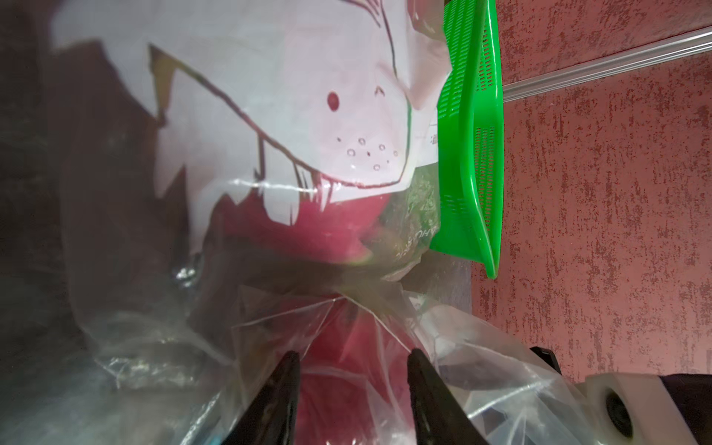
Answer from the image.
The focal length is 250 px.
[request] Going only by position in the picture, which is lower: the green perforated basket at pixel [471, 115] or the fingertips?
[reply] the fingertips
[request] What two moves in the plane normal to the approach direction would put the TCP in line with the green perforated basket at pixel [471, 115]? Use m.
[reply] right 0.099, then up 0.068
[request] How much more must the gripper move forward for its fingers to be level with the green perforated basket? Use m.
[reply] 0.163
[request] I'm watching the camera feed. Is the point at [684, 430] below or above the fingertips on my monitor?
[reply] below
